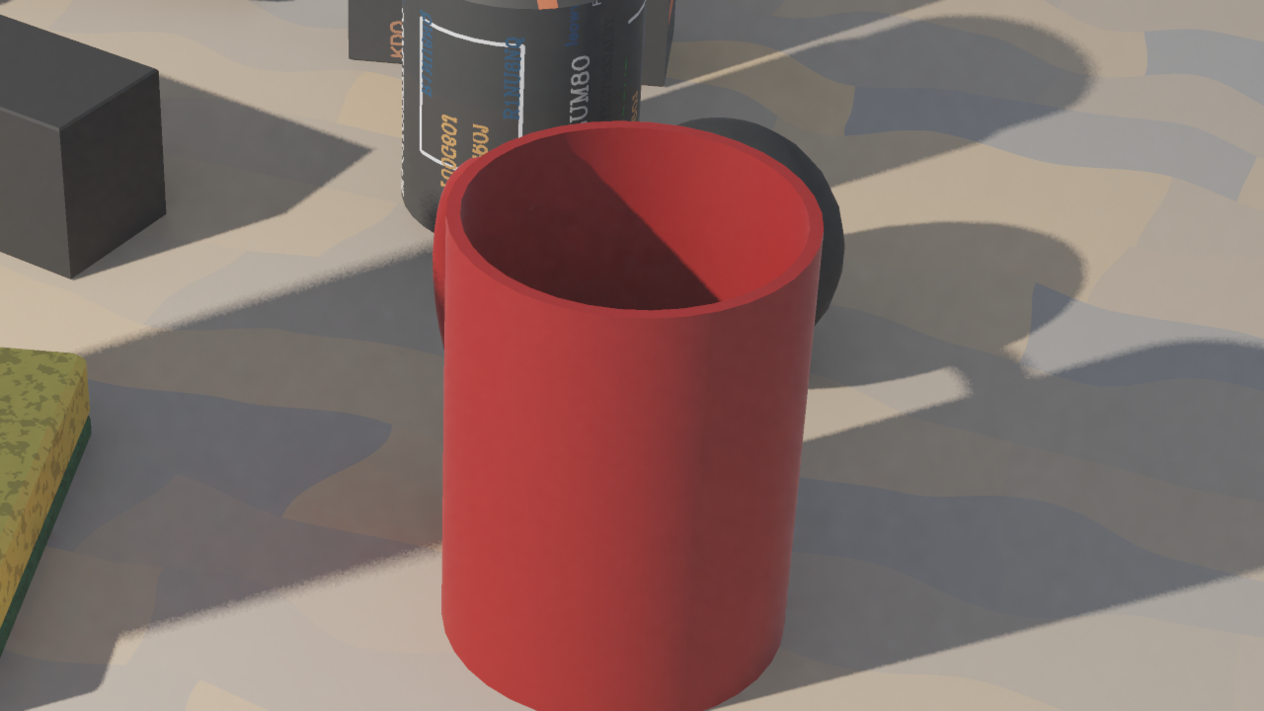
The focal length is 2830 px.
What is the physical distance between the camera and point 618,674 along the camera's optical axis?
2.051ft

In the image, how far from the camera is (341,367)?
2.442ft

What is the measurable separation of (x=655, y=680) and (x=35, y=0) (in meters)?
0.390

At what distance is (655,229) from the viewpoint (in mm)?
651

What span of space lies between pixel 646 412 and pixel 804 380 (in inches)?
1.80

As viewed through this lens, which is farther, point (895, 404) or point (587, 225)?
point (895, 404)

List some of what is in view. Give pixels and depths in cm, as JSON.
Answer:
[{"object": "mug", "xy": [622, 416], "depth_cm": 58.6}]

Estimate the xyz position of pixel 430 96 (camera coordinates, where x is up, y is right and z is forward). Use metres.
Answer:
(0.070, -0.055, 0.768)

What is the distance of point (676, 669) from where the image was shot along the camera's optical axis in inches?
24.70

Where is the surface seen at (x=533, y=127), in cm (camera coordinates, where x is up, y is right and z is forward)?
(6.1, -2.6, 76.2)

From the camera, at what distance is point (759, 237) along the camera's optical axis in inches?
25.05

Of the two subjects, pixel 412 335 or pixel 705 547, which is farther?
pixel 412 335

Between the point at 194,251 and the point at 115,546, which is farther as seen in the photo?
the point at 194,251

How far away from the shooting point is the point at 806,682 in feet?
2.126

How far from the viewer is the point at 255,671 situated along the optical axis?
0.642m

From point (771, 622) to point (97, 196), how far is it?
0.792ft

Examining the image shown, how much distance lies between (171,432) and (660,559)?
0.166 m

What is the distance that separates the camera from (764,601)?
0.636 m
